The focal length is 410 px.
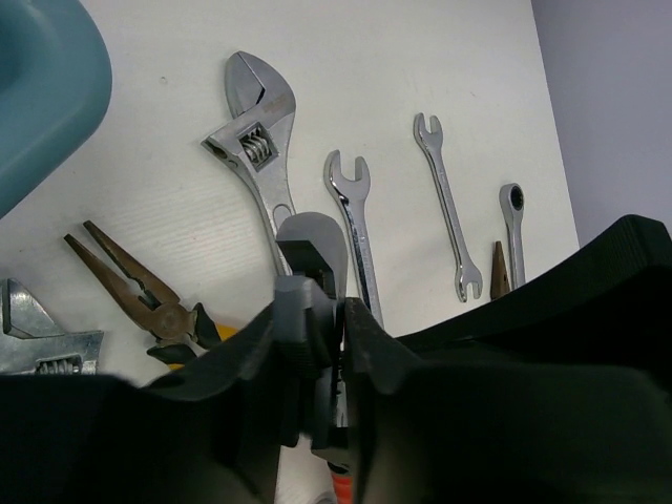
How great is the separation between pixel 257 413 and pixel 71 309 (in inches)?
5.55

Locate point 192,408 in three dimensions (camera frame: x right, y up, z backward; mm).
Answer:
(-16, -17, -46)

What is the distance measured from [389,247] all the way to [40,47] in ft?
0.801

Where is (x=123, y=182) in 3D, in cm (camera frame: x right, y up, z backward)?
(-10.2, 3.7, -20.0)

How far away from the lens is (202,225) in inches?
8.79

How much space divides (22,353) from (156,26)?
6.72 inches

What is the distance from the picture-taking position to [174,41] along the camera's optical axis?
21.8cm

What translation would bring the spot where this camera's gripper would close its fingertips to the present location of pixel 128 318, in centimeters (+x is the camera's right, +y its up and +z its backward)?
(-9.3, -1.2, -4.8)

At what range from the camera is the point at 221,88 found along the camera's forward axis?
23.4 centimetres

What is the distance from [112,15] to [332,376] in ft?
0.672

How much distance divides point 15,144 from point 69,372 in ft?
0.369

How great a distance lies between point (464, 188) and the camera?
1.249 ft

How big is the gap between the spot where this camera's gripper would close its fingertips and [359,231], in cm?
14.9

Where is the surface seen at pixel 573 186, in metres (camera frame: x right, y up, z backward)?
(0.335, 0.100, -0.564)

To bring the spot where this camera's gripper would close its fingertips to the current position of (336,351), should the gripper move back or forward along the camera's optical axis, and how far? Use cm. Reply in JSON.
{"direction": "back", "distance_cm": 2.4}

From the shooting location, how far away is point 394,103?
1.068 ft

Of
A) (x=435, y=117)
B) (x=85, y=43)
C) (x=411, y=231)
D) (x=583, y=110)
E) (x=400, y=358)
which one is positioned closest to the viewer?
(x=400, y=358)

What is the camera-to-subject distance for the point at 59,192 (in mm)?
182

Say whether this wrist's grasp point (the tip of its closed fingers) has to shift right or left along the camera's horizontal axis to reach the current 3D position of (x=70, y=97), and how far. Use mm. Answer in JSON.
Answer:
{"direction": "left", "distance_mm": 64}

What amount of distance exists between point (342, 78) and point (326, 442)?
0.819ft

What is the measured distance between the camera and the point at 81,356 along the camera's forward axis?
0.178 metres

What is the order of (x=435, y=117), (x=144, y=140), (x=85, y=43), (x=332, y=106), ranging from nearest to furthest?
(x=85, y=43), (x=144, y=140), (x=332, y=106), (x=435, y=117)

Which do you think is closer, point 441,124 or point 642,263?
point 642,263

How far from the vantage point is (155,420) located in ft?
0.145

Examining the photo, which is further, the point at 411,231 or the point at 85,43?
the point at 411,231

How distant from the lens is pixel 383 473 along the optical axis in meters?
0.064

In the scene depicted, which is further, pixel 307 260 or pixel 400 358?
pixel 307 260
